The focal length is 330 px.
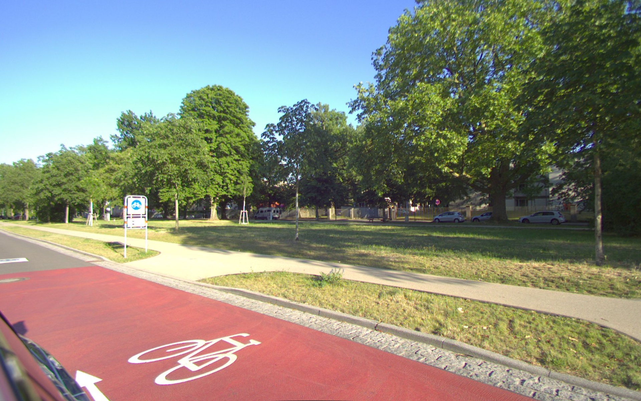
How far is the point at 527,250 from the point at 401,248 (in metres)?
3.81

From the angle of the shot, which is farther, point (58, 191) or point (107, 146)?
point (107, 146)

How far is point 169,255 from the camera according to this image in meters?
12.3

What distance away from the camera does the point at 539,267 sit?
755cm

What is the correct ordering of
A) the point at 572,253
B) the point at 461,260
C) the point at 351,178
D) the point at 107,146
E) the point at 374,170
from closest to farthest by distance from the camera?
the point at 461,260
the point at 572,253
the point at 374,170
the point at 351,178
the point at 107,146

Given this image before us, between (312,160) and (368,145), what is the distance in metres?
15.6

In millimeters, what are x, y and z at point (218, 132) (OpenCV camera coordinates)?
(-13887, -9230, 47433)

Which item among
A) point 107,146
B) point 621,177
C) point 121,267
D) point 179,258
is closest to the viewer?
point 121,267

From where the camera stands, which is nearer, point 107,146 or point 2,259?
point 2,259

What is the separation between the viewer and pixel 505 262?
806cm

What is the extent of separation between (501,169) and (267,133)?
24026mm

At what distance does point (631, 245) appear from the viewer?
11498 millimetres

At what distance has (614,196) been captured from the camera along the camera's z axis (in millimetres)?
14418

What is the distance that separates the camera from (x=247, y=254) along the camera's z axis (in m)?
11.5

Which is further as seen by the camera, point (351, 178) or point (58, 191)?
point (351, 178)

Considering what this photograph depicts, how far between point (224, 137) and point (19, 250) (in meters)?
35.8

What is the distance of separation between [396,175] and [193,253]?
17010mm

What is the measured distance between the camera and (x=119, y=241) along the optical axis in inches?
716

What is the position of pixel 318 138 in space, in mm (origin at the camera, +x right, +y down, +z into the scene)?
(98, -2211, 12435)

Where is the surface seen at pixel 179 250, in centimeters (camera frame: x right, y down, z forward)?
(-553, 202, 1357)

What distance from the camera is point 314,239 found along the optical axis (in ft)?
49.1

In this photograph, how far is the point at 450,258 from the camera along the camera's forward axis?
886cm

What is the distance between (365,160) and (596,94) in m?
21.2
